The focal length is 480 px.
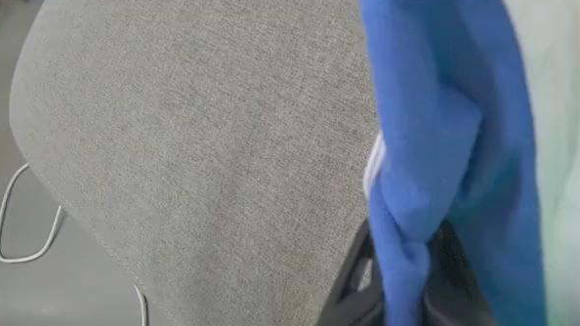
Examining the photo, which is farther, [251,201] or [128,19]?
[128,19]

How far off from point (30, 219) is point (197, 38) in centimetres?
107.2

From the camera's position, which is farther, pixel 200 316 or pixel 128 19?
pixel 128 19

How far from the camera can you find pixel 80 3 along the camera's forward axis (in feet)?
1.476

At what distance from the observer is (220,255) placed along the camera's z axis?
26.1cm

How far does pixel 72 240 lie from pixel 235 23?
3.072 ft

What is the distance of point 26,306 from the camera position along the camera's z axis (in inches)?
44.69

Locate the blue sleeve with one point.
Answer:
[429, 141]

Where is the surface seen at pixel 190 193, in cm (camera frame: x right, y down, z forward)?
(-5.3, 1.7, 28.7)

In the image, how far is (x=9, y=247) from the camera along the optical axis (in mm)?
1250

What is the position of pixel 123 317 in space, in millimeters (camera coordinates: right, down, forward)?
(-282, 269, 918)

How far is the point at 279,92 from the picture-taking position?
0.248m

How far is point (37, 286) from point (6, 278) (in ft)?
0.452

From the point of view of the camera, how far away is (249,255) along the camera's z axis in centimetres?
24.4

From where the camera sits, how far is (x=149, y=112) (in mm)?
331

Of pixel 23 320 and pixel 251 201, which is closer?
pixel 251 201

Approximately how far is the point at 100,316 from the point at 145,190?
745mm

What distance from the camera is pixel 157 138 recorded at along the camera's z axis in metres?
0.320
